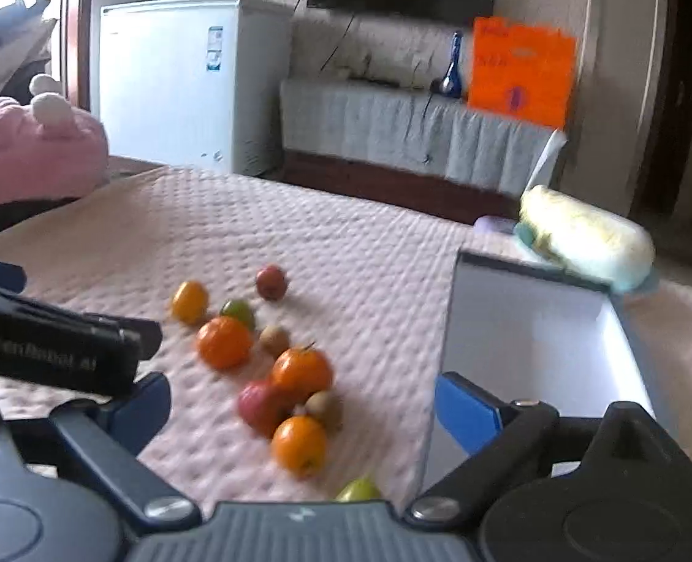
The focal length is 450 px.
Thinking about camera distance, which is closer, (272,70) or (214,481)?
(214,481)

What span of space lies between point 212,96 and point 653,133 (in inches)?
82.51

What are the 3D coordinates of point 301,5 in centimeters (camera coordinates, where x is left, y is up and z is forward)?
(20.9, 145.8, 208.4)

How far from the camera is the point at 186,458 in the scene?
0.822 feet

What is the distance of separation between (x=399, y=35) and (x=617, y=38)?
1097mm

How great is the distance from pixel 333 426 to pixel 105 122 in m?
2.311

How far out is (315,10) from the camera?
6.810ft

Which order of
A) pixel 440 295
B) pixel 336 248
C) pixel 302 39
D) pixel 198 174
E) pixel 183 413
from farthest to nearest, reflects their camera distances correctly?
pixel 302 39
pixel 198 174
pixel 336 248
pixel 440 295
pixel 183 413

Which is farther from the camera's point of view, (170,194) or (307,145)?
(307,145)

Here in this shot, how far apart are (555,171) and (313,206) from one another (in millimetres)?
1618

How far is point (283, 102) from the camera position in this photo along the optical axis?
1958mm

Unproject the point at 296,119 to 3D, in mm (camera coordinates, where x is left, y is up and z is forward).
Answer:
(219, 736, 1979)

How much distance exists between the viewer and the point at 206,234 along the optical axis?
20.63 inches

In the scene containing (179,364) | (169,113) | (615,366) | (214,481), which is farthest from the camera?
(169,113)

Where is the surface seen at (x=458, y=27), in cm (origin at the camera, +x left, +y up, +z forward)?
(-55.6, 118.6, 187.1)

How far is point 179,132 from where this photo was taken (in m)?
1.929

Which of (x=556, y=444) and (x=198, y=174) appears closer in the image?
(x=556, y=444)

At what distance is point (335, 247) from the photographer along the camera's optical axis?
1.767ft

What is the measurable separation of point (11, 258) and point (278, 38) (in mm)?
1936

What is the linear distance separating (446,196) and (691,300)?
1.395 metres

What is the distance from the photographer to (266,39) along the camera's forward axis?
1860 mm

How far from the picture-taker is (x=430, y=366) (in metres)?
0.365

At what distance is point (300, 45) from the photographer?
2184 millimetres
